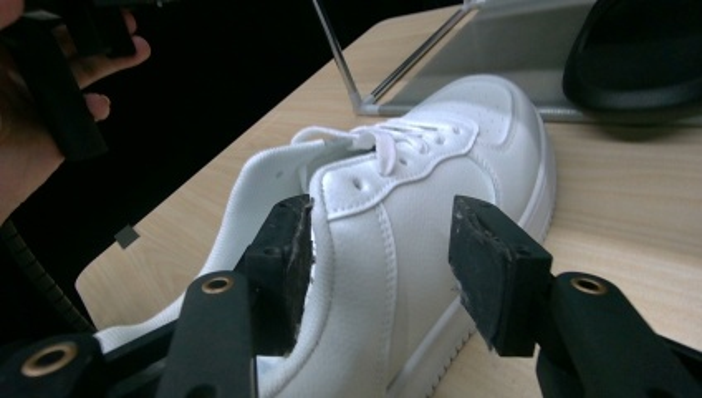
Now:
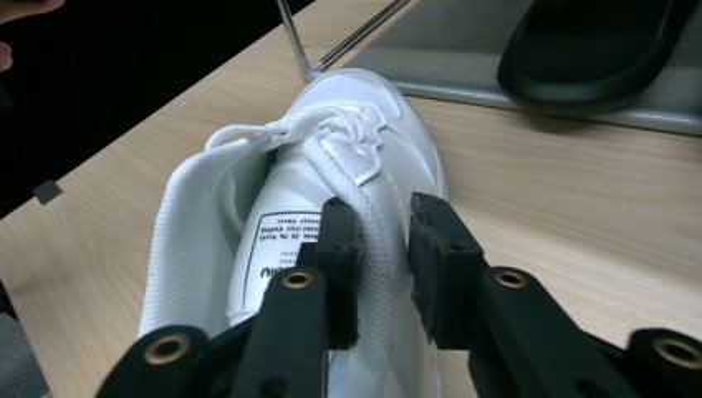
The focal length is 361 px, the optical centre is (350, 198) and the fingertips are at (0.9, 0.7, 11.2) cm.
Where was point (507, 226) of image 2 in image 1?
[602, 243]
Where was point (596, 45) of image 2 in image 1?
[673, 47]
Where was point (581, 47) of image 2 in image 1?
[655, 51]
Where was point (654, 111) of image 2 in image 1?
out of view
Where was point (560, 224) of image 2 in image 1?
[665, 237]
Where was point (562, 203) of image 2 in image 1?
[662, 214]
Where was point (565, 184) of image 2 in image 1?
[662, 195]
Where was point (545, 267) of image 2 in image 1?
[657, 285]
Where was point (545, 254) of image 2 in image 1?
[654, 271]
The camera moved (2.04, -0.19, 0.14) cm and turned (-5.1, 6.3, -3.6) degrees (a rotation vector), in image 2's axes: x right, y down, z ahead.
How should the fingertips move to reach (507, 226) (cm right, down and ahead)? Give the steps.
In image 1: (602, 243)
Lens distortion: small
With the camera's turn undone = (602, 243) rotated by (5.1, -6.3, 3.6) degrees = (543, 222)
Parallax in x = 543 - 507 = 36 px
Pixels from centre = 543 - 350 = 193 px
Depth = (focal length * move right - pixels from centre * move ahead) / parallax = (361 * 2.04 - 193 * 0.14) / 36 = (736.44 - 27.02) / 36 = 709.42 / 36 = 19.7 cm
Right of the camera = (x - centre x) * depth / focal length = (507 - 350) * 19.7 / 361 = 8.6 cm
Down from the camera = (y - centre y) * depth / focal length = (226 - 198) * 19.7 / 361 = 1.5 cm
From the fingertips = (right, down, depth) - fingertips = (8.6, 1.5, 19.7) - (0.9, 0.7, 11.2) = (7.7, 0.8, 8.5) cm
Would the fingertips close on that exact spot? no
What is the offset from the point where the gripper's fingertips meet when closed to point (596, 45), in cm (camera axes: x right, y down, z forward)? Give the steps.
In image 1: (673, 47)
Lens distortion: small
With the camera's turn undone = (673, 47) rotated by (5.1, -6.3, 3.6) degrees = (627, 42)
Parallax in x = 627 - 596 = 31 px
Pixels from centre = 627 - 350 = 277 px
Depth = (focal length * move right - pixels from centre * move ahead) / parallax = (361 * 2.04 - 277 * 0.14) / 31 = (736.44 - 38.78) / 31 = 697.66 / 31 = 22.5 cm
Right of the camera: about 15.5 cm
Down from the camera: about -9.6 cm
From the fingertips = (right, down, depth) - fingertips = (15.5, -9.6, 22.5) - (0.9, 0.7, 11.2) = (14.6, -10.3, 11.3) cm
Would the fingertips close on that exact spot? no
